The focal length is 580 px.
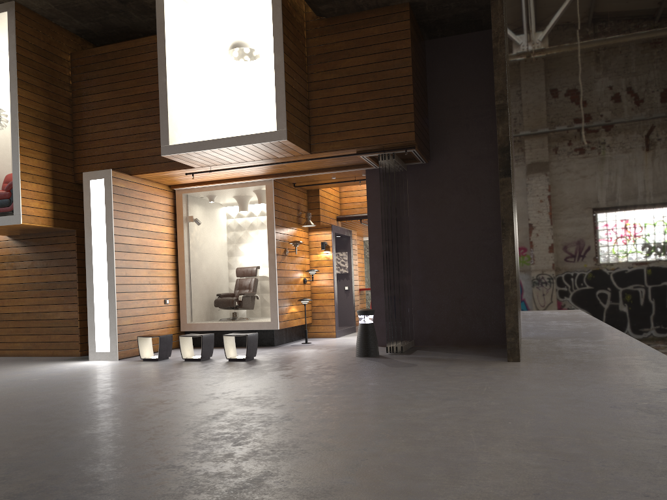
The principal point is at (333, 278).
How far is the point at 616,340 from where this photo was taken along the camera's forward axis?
9258mm

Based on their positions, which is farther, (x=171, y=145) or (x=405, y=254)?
(x=405, y=254)

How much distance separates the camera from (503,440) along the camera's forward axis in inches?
145

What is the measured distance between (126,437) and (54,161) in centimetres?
713

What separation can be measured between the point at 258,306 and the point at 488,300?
504 centimetres

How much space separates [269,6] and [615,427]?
826 centimetres

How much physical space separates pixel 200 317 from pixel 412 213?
183 inches

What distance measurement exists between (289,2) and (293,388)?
5551 mm

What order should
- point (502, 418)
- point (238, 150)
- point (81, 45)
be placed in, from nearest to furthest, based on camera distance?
point (502, 418), point (238, 150), point (81, 45)

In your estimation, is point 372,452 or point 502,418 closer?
point 372,452

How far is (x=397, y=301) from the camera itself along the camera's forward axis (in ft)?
28.6

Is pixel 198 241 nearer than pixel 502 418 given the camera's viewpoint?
No

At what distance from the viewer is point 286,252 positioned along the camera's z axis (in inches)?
420

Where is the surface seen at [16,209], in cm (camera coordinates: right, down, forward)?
(-497, -108, 904)

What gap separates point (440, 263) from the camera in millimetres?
9514

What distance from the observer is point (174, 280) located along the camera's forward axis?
10.8m

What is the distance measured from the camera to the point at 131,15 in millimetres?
9711

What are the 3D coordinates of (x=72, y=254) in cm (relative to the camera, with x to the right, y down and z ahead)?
(-458, -42, 1014)

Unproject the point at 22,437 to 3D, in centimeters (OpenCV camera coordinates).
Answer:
(-232, 118, 431)

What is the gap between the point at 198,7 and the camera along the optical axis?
9.31m

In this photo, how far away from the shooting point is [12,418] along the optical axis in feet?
16.4

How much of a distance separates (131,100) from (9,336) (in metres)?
4.87

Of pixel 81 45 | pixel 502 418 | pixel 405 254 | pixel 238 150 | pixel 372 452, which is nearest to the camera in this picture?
pixel 372 452
